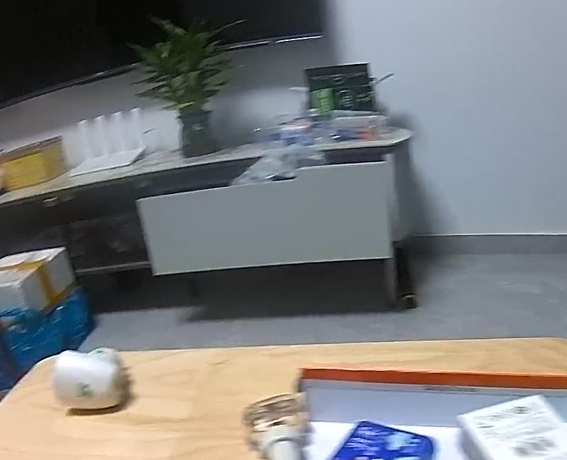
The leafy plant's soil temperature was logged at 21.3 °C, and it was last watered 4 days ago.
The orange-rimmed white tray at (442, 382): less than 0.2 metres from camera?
no
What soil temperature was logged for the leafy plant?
The logged soil temperature was 21.3 °C.
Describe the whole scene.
A light wooden table in the foreground has a white rounded object lying on it and an open, orange-edged box or tray with a blue packet and a white box inside. Behind it, a long low cabinet against a pale wall holds a leafy plant, a white router and assorted packages. Part of a large dark screen shows above the cabinet, and a taped box sits on the floor at the left.
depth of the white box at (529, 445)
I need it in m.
0.24 metres
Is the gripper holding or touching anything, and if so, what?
Nothing that can be seen
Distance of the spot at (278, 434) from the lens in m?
0.33 metres
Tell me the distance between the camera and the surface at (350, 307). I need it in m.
1.38 metres
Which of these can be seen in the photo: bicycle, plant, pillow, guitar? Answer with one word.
Plant
